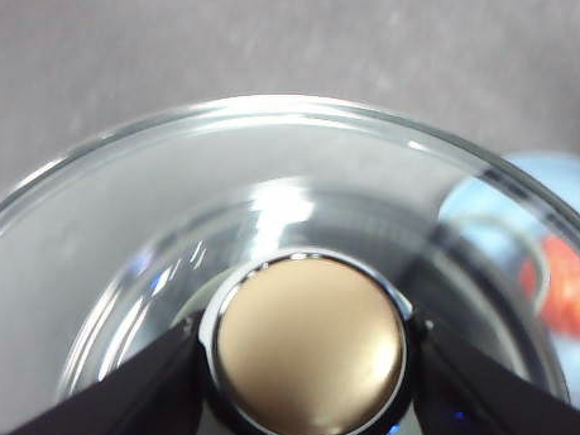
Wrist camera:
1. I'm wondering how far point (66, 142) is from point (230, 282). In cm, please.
roughly 45.7 cm
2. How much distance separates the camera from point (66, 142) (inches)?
About 20.6 in from the camera.
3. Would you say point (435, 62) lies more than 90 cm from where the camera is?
no
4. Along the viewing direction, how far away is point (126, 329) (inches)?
I'd estimate 7.6 in.
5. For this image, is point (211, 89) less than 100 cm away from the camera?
yes
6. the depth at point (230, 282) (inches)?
Around 4.5 in.
